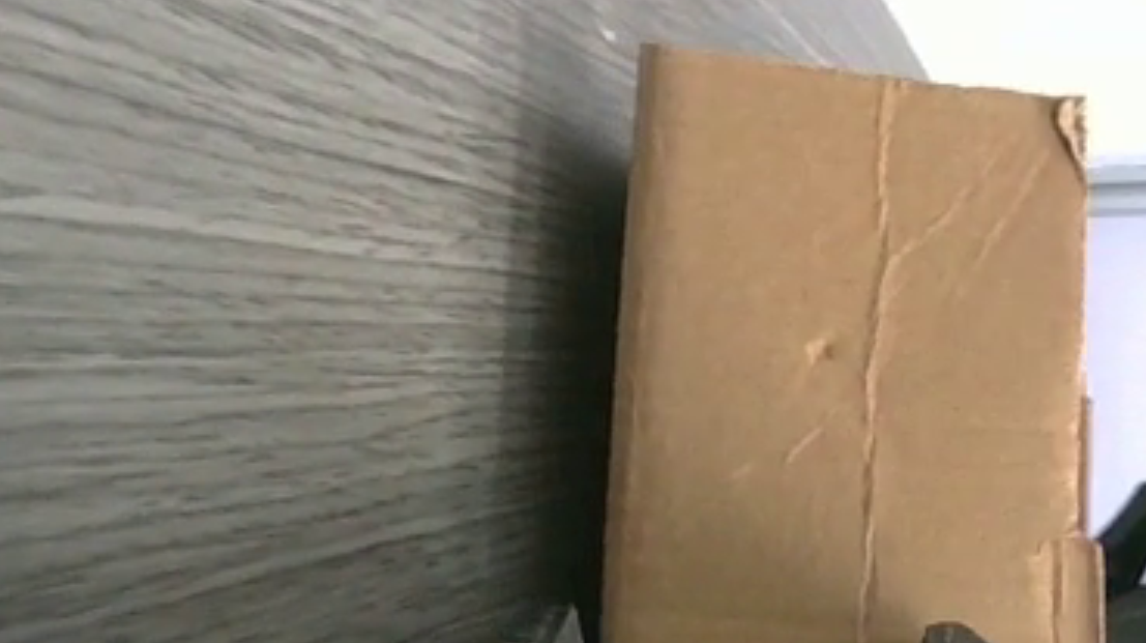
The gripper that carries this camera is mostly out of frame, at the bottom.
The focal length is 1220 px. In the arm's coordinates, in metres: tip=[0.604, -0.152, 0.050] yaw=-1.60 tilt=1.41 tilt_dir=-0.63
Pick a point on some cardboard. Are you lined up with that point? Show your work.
Cardboard: pixel (852, 293)
Spot straight below the gripper: (652, 620)
Gap right in the picture ≈ 0.015 m
Gap up in the picture ≈ 0.043 m
Picture right, in the arm's axes = (cos(yaw), sin(yaw)) = (cos(-1.60), sin(-1.60)) = (-0.029, -1.000)
Picture up, in the arm's axes = (-sin(yaw), cos(yaw)) = (1.000, -0.029)
Move = gap right · picture right + gap up · picture up = 0.015 · (-0.029, -1.000) + 0.043 · (1.000, -0.029) = (0.043, -0.016) m
Goal = tip + move = (0.604, -0.152) + (0.043, -0.016) = (0.647, -0.168) m
Length of the move = √(0.043² + (-0.016)²) = 0.046 m
Lined up (within 0.02 m)? 0.046 ≥ 0.02, so no
